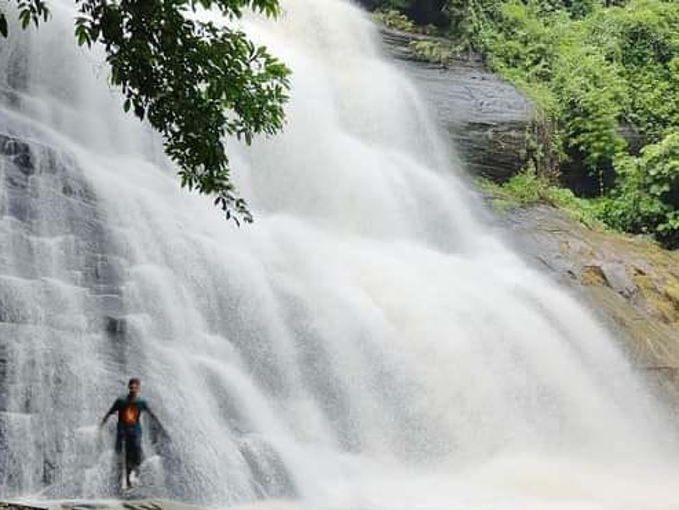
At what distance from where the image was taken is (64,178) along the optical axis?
35.8 ft

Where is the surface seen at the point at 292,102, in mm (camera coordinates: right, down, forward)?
(-1060, -3429, 17783)

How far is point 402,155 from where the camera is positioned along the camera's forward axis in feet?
59.8

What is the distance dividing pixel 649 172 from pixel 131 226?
12.4m

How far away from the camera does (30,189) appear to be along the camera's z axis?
34.2 ft

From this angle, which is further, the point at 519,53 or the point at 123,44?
the point at 519,53

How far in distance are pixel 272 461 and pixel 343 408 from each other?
6.28 ft

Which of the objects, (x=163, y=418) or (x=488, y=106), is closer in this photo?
(x=163, y=418)

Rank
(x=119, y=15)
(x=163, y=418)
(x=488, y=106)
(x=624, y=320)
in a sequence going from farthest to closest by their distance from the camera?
(x=488, y=106) > (x=624, y=320) > (x=163, y=418) > (x=119, y=15)

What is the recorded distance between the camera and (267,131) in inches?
219

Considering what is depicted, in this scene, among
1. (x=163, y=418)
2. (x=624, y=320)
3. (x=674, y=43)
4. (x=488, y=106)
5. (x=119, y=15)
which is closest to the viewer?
(x=119, y=15)

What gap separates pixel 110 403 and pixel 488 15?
1825cm

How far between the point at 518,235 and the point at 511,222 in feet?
1.85

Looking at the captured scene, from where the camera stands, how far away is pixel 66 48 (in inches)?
554

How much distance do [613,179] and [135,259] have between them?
14.1 meters

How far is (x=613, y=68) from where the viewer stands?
22.2 m

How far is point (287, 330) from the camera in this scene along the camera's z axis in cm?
1060

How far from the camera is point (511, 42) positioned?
22524 mm

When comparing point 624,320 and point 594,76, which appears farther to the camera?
point 594,76

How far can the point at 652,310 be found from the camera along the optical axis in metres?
14.0

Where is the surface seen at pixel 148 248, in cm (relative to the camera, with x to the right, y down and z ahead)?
(-258, -8, 1059)

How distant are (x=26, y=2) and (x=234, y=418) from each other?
17.3 feet

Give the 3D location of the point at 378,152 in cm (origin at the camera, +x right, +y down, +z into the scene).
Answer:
(86, -232, 1795)
